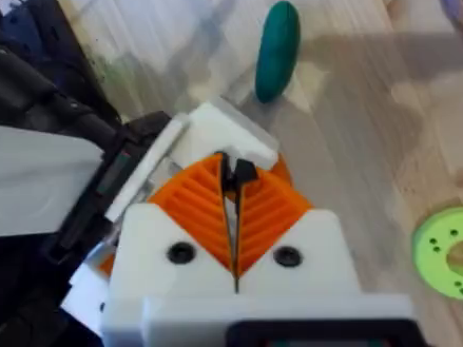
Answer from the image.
1. Okay, and how long is the vegetable at (278, 45)?
roughly 89 millimeters
2. How broad is the vegetable at (278, 45)?
roughly 35 millimeters
3. Along the viewing direction, how far away is the vegetable at (278, 45)?
roughly 335 millimeters
